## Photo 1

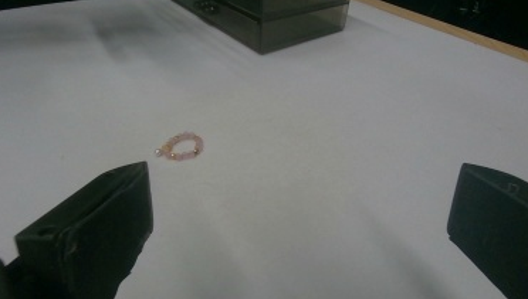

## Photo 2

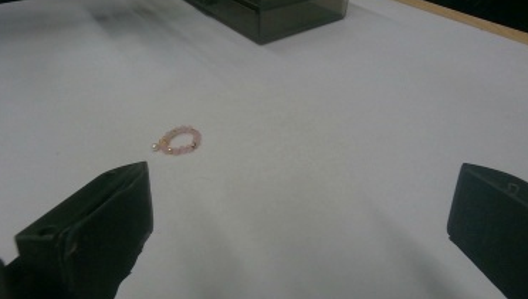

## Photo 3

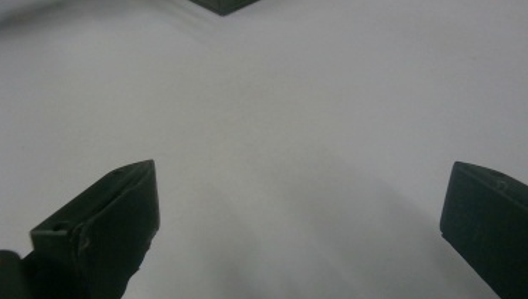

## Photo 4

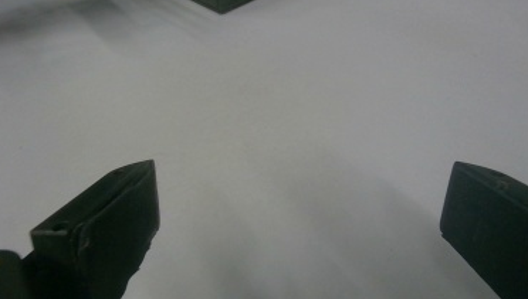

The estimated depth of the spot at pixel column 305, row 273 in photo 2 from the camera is 14.8 cm.
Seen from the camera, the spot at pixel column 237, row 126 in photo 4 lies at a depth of 20.4 cm.
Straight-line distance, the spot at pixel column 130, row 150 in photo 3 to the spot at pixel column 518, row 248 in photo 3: 20.0 cm.
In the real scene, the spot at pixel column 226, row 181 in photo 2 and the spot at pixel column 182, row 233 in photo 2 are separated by 4.1 cm, point to point.
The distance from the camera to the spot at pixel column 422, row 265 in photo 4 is 13.2 cm.
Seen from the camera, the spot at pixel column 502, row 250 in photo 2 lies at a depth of 7.2 cm.
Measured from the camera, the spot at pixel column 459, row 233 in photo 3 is 8.5 cm away.
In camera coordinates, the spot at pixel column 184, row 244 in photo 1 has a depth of 16.5 cm.
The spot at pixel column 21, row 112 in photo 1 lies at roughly 25.4 cm from the camera.
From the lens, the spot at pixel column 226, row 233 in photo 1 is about 17.1 cm away.
